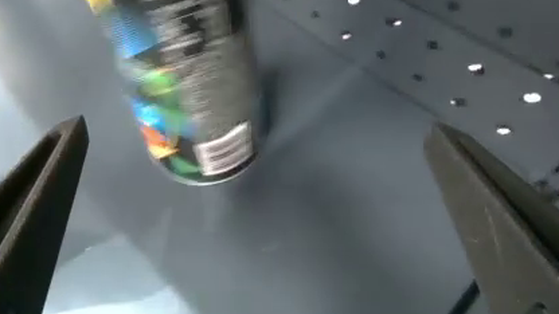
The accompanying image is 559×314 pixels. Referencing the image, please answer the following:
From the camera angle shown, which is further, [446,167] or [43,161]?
[446,167]

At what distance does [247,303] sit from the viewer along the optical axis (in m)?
0.22

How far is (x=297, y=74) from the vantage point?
0.967 feet

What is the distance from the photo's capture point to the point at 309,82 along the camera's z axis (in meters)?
0.29

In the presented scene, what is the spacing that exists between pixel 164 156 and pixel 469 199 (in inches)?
6.19

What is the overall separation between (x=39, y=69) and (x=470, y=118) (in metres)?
0.28

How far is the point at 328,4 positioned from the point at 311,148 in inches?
3.55

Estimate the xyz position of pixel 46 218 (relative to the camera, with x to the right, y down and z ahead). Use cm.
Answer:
(-4.9, 1.3, 8.8)

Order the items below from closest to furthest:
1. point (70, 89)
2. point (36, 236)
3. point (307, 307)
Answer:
point (36, 236) → point (307, 307) → point (70, 89)

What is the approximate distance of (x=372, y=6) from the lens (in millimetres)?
250

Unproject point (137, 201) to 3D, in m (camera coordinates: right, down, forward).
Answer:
(-0.081, 0.026, 0.245)

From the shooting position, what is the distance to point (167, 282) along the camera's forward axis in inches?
8.82

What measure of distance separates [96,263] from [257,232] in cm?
8.8

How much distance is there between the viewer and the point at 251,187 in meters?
0.25

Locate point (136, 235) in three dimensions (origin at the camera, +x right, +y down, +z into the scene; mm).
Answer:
(-79, 43, 236)

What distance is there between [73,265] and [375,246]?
161 mm

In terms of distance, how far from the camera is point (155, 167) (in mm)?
257

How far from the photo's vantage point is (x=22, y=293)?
77 mm

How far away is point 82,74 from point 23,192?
0.23 metres

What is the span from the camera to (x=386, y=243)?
24.2 cm

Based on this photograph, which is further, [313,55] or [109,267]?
[313,55]

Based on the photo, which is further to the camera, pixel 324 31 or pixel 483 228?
pixel 324 31

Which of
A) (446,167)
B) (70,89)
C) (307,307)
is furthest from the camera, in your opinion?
(70,89)
